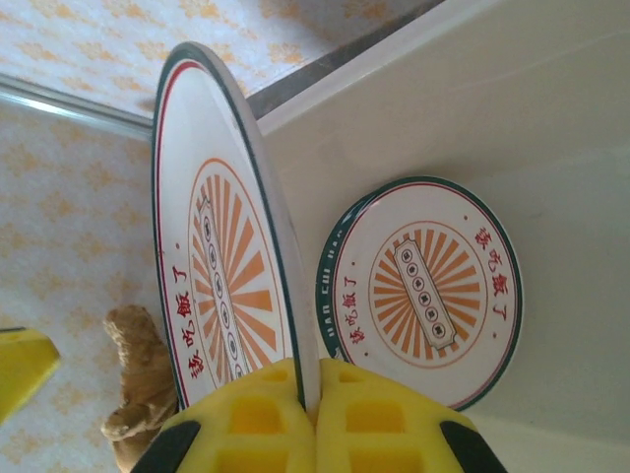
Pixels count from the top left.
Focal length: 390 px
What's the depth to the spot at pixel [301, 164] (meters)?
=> 0.278
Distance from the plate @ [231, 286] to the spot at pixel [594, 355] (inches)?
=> 9.4
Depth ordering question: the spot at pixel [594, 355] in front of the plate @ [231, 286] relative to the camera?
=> no
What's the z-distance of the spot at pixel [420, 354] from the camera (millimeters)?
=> 292
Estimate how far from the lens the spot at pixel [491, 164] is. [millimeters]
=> 275
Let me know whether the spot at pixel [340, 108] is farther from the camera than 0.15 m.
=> yes
